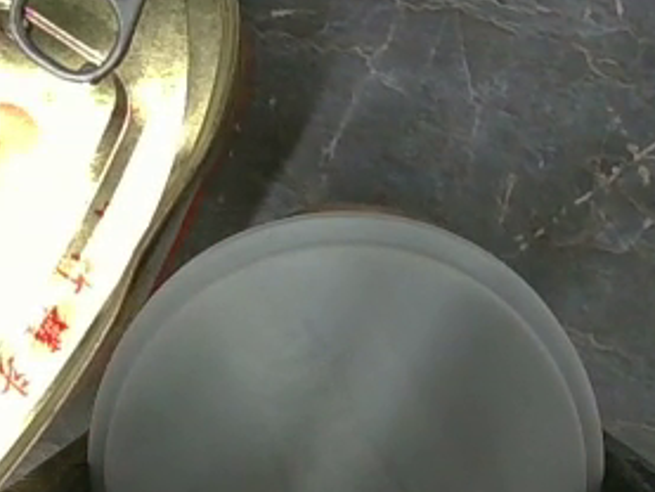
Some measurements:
What's farther from the viewpoint: the spot at (599, 95) or the spot at (154, 232)?
1) the spot at (154, 232)
2) the spot at (599, 95)
=> 2
I want to know how far the spot at (367, 131) is from the camera.
1) 42 cm
2) 22 cm
=> 2
Need the closer of the spot at (419, 320) and the spot at (199, 240) to the camera.
1) the spot at (199, 240)
2) the spot at (419, 320)
=> 2
Depth reading at the spot at (57, 221)?
1) 34 cm
2) 17 cm
=> 2
Is the spot at (72, 211) less than 40 cm away from where the picture was taken?
1) No
2) Yes
=> 2
